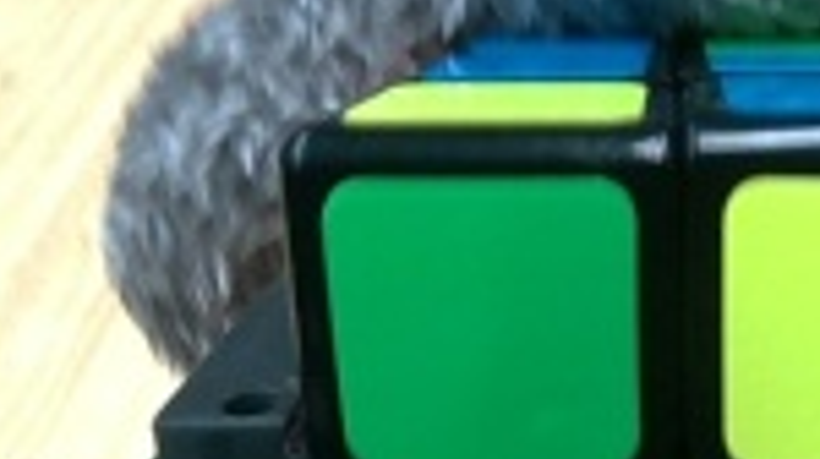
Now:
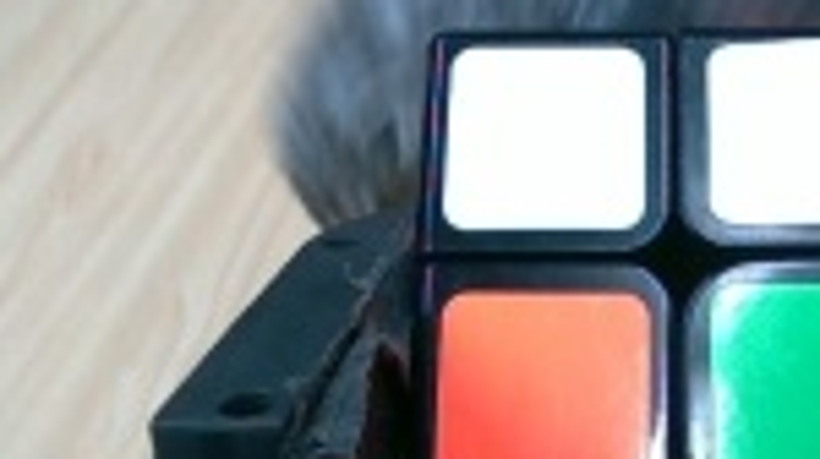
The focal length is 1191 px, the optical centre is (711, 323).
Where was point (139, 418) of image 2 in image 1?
[43, 366]
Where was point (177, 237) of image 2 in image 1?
[87, 169]
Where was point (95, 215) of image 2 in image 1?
[1, 146]
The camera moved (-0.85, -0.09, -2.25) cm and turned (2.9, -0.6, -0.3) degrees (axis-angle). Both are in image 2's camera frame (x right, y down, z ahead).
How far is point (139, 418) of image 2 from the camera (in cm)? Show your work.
Same point in image 1: (43, 366)
Lens distortion: small
With the camera's turn undone = (43, 366) rotated by (-2.9, 0.6, 0.3) degrees = (57, 423)
Parallax in x = 57 − 139 = -82 px
Pixels from centre = 57 − 711 = -654 px
Depth = (focal length × move right − pixels from centre × move ahead) / parallax = (1191 × (-0.85) − (-654) × (-2.25)) / (-82) = (-1012.35 − 1471.5) / (-82) = -2483.85 / (-82) = 30.3 cm
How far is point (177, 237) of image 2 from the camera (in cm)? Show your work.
Same point in image 1: (87, 169)
Lens distortion: small
With the camera's turn undone = (87, 169) rotated by (-2.9, 0.6, 0.3) degrees = (107, 227)
Parallax in x = 107 − 177 = -70 px
Pixels from centre = 107 − 711 = -604 px
Depth = (focal length × move right − pixels from centre × move ahead) / parallax = (1191 × (-0.85) − (-604) × (-2.25)) / (-70) = (-1012.35 − 1359) / (-70) = -2371.35 / (-70) = 33.9 cm
